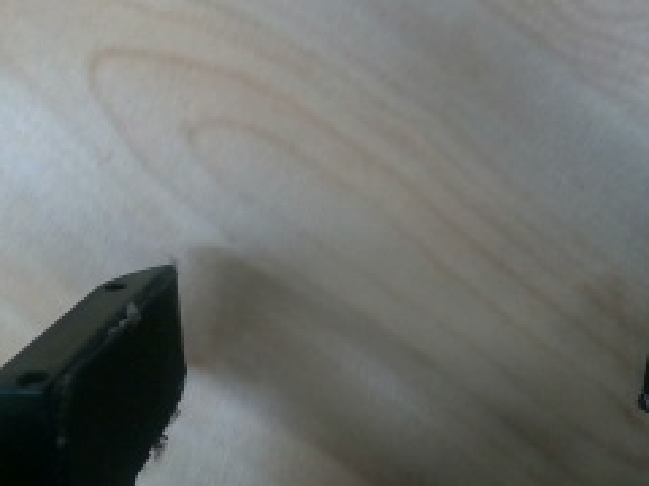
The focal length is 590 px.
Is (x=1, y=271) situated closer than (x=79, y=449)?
No

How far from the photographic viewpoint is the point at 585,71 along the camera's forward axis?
0.333 feet

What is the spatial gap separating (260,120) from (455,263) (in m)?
0.043

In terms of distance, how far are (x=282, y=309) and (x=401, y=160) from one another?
0.112ft

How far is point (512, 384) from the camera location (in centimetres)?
10.4

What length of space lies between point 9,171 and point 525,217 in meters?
0.094

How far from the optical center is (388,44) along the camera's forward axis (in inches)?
4.09

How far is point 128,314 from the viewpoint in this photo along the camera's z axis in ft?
0.254

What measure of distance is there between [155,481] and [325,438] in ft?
0.110

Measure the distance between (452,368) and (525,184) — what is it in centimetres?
3.5

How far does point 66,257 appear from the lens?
0.110 meters

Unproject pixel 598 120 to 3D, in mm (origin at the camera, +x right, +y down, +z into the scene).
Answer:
(48, -21, 101)

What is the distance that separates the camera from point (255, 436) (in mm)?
109

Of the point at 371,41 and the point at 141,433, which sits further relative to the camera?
the point at 371,41

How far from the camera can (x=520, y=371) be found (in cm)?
10.4

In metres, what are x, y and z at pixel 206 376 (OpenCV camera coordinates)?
(-0.022, 0.025, 0.109)

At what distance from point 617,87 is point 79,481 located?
0.101 m

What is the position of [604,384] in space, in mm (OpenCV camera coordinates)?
(51, 26, 103)

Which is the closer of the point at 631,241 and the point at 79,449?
the point at 79,449

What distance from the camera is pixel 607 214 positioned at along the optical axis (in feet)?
0.334

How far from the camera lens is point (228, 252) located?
108 millimetres
